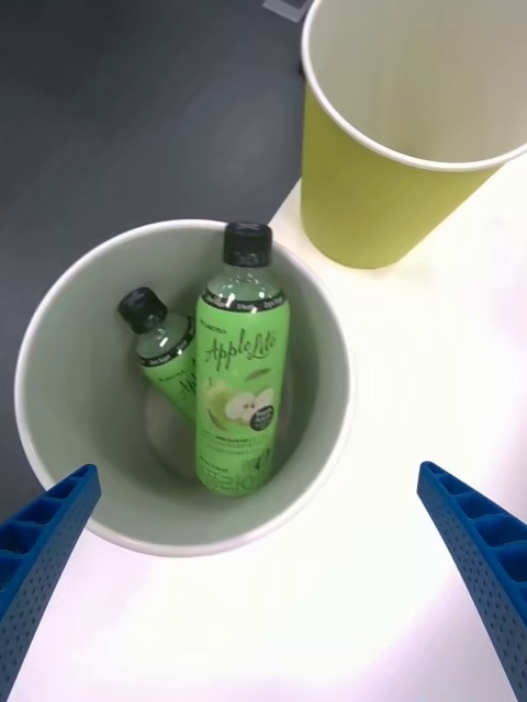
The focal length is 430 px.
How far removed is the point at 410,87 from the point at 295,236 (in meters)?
0.199

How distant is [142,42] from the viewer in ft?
5.060

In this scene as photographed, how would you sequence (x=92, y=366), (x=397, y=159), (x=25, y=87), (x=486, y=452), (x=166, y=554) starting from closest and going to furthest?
1. (x=166, y=554)
2. (x=397, y=159)
3. (x=92, y=366)
4. (x=486, y=452)
5. (x=25, y=87)

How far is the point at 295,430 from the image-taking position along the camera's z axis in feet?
1.314

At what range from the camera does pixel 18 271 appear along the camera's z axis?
131.0 centimetres

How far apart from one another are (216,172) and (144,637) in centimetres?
133.0

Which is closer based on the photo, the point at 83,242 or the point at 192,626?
the point at 192,626

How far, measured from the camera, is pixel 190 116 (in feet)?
4.828

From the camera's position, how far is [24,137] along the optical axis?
142.7cm

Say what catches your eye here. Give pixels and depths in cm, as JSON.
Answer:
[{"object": "plastic bottle", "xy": [242, 363], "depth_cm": 28.0}]

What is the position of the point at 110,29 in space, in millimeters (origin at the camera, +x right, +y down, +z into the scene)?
(-550, -1179, 1551)

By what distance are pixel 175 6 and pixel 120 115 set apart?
0.521 metres

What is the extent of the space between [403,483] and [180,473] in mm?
244

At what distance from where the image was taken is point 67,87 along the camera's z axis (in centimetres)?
148.3

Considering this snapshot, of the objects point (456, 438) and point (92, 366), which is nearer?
point (92, 366)

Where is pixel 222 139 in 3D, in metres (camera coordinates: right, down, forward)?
(-0.133, -0.724, 1.454)

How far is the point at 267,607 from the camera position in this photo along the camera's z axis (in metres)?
0.441

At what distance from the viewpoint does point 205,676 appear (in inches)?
16.69
